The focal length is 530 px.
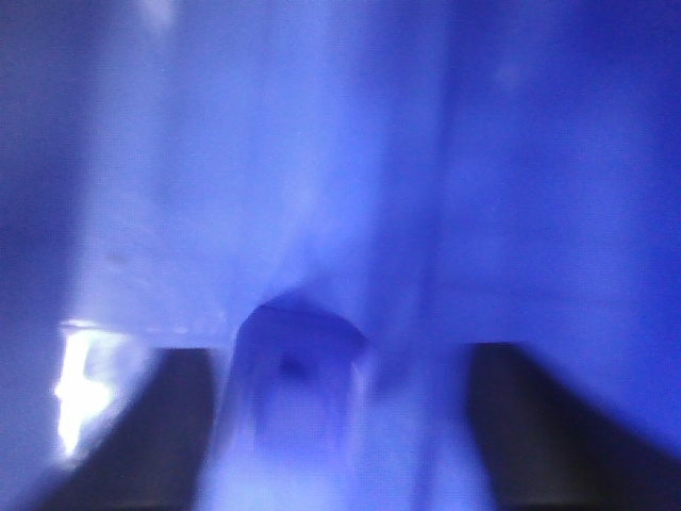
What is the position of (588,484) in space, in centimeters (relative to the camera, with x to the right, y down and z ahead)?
(3.1, 3.1, 6.7)

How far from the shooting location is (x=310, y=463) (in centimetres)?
14.8

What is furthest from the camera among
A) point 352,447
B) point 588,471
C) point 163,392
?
point 352,447

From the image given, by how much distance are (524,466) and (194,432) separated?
54mm

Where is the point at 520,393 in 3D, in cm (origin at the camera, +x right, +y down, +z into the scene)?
(2.9, 2.5, 8.6)

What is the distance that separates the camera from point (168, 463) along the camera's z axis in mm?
78

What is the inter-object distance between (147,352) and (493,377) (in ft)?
0.392

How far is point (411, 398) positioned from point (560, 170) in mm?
125

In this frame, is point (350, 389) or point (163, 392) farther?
point (350, 389)

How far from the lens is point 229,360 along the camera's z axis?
166mm

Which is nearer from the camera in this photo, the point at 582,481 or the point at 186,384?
the point at 582,481

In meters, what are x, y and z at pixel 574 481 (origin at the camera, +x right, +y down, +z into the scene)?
(0.030, 0.032, 0.069)

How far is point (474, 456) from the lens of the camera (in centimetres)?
16.9

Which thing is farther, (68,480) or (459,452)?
(459,452)

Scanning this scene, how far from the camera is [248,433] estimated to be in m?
0.147

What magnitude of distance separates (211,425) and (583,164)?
196mm

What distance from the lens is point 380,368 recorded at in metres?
0.172

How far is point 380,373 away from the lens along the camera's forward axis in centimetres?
17.1

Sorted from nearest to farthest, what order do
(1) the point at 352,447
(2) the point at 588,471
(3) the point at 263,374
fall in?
(2) the point at 588,471 → (3) the point at 263,374 → (1) the point at 352,447

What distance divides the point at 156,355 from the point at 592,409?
0.439 ft

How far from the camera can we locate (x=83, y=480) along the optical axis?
6.9cm

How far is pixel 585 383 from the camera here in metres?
0.186
